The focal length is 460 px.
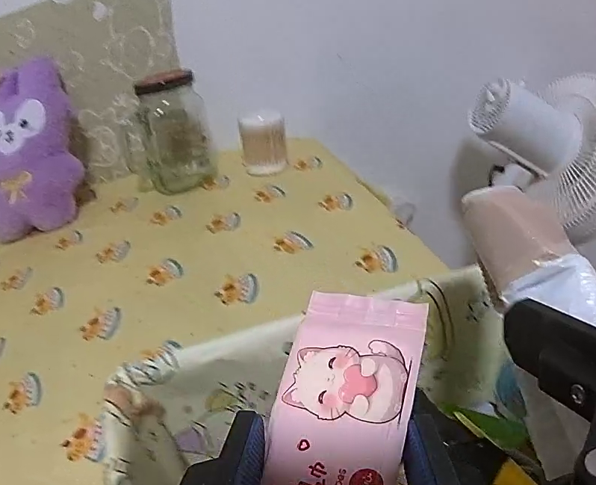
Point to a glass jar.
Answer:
(176,131)

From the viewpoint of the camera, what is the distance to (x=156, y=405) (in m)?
0.16

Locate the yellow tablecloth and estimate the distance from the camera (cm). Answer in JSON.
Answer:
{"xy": [101, 292], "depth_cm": 38.3}

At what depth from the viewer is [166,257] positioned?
1.371ft

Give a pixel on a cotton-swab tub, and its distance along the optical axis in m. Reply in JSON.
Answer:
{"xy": [264, 144], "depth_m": 0.545}

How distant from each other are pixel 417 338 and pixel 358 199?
353 millimetres

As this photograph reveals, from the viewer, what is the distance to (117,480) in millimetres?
118

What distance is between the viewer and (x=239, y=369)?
0.17 metres

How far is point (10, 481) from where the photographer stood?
21.9 cm

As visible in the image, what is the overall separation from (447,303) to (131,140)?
0.54 metres

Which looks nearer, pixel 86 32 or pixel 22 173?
pixel 22 173

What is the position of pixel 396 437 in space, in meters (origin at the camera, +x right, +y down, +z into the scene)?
(0.026, 0.050, 0.110)

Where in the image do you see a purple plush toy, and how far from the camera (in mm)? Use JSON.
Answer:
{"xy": [30, 150], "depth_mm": 471}

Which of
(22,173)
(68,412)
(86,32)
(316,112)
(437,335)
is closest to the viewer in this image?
(437,335)

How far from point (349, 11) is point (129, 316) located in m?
0.51

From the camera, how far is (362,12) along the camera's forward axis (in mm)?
611

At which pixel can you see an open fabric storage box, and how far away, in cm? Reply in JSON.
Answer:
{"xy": [146, 382], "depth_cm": 15.9}

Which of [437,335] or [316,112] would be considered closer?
[437,335]

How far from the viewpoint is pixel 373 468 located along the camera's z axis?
0.11m

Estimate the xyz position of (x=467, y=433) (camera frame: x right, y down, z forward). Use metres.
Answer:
(0.061, 0.068, 0.147)

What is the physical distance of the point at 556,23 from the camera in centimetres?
68.6

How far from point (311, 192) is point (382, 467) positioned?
411 millimetres
